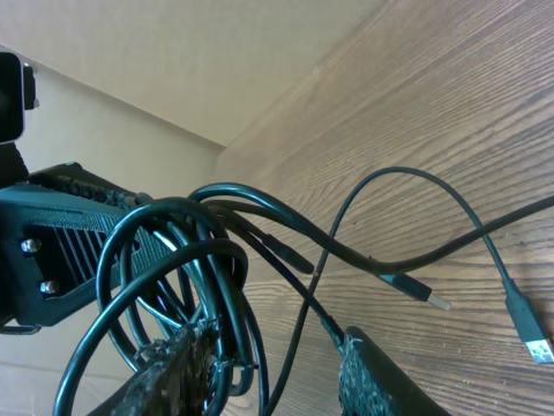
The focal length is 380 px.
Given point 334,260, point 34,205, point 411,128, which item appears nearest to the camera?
point 34,205

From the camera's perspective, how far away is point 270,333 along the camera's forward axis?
502 mm

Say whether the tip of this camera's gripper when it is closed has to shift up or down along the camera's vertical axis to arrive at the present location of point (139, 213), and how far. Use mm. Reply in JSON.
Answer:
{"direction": "up", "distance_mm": 33}

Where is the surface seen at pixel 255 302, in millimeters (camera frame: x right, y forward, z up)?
(-32, 573, -144)

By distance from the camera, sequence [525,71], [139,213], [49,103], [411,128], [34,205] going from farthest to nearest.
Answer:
[49,103], [411,128], [525,71], [34,205], [139,213]

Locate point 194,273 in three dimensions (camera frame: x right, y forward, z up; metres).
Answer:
(-0.025, 0.113, -0.020)

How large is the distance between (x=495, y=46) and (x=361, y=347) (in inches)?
13.39

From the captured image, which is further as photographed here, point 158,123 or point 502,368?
point 158,123

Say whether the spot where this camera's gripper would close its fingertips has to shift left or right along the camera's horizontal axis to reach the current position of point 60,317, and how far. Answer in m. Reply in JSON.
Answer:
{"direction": "left", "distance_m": 0.099}

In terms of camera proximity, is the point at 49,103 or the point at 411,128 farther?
the point at 49,103

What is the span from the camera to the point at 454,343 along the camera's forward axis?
0.27 metres

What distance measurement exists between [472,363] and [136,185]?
869mm

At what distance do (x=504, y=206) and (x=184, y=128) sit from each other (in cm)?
89.1

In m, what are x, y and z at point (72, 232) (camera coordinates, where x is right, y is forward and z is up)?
(-0.089, 0.162, -0.011)

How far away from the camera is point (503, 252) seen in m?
0.26

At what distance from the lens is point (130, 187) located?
0.94 meters

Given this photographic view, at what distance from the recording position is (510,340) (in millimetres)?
237

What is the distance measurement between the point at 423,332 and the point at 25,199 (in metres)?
0.28

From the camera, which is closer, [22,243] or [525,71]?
[22,243]

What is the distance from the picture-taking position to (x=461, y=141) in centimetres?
32.1

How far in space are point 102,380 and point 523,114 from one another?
899 millimetres

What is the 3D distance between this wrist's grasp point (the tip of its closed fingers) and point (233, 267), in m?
0.03

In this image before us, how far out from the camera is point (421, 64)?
399 millimetres

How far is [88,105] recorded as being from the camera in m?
0.93

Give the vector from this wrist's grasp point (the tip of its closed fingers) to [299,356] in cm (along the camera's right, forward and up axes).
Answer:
(2.6, 33.6, -13.6)

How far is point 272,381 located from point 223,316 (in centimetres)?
39.3

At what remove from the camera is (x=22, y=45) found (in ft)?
2.53
